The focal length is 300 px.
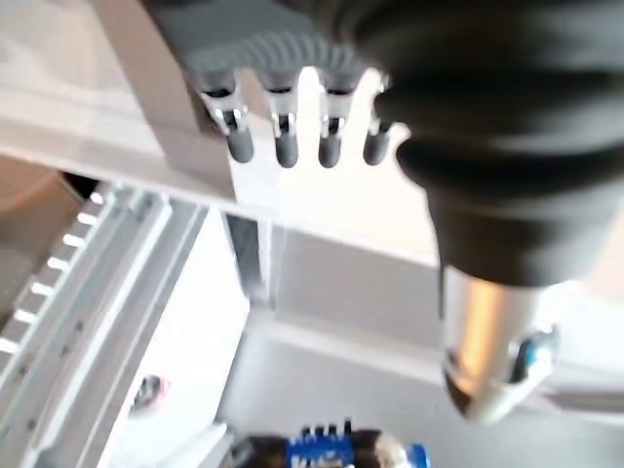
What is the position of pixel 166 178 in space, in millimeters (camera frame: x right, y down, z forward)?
(-126, -60, 253)

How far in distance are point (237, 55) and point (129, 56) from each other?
15.9 centimetres

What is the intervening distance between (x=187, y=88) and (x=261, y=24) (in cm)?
16.0

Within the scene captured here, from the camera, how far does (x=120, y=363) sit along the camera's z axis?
0.923 feet

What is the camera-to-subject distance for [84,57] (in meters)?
0.19

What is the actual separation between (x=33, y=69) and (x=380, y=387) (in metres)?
0.99

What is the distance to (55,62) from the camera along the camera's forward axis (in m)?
0.20

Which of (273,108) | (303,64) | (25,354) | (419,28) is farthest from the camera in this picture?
(25,354)

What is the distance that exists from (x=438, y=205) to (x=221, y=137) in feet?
0.65

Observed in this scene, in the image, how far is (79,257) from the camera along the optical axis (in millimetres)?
337

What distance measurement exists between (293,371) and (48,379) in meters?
0.76

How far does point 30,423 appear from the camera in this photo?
246 mm

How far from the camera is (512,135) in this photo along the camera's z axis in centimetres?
4.8

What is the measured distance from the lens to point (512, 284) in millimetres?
67

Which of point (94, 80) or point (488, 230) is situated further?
point (94, 80)

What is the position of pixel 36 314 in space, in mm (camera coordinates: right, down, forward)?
(-276, 63, 297)

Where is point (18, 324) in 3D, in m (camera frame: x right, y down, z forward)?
(-0.293, 0.072, 0.294)

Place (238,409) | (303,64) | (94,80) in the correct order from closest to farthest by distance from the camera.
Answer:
(303,64)
(94,80)
(238,409)

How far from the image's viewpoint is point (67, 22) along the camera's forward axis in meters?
0.17

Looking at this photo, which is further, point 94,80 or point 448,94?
point 94,80

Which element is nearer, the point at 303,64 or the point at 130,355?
the point at 303,64

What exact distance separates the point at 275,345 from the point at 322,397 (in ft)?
0.71

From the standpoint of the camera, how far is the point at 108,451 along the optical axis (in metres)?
0.25
